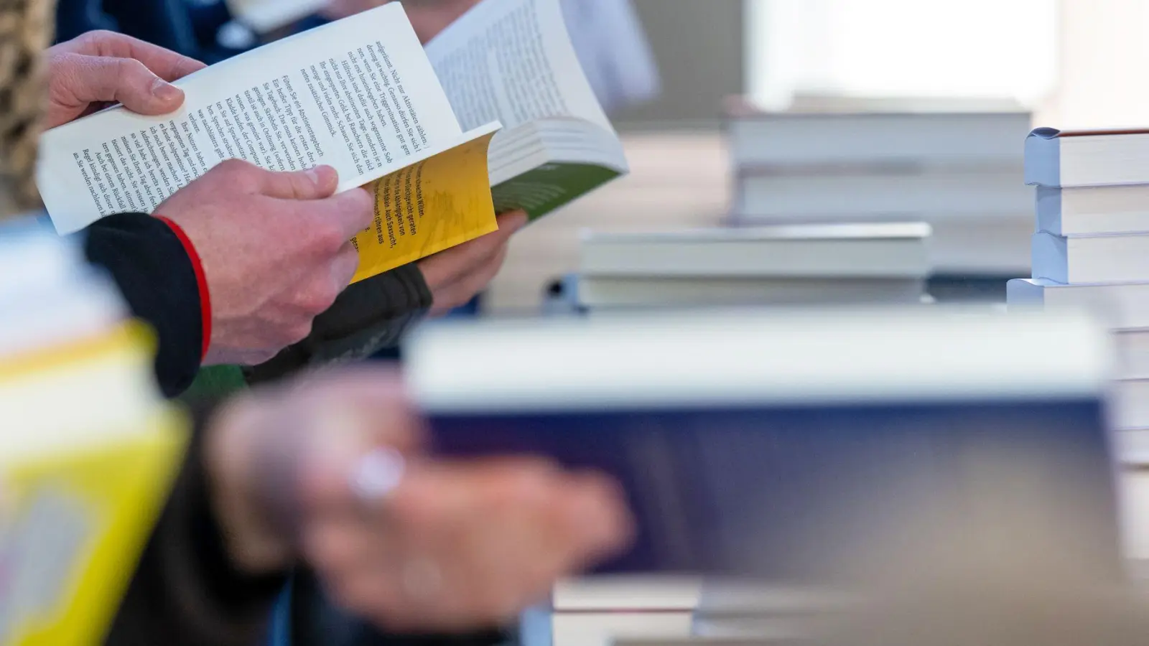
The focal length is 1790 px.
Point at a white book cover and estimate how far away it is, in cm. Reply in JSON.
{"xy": [763, 250], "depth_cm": 109.9}
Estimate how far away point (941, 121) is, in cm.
134.5
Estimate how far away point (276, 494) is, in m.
0.41
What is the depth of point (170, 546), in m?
0.43
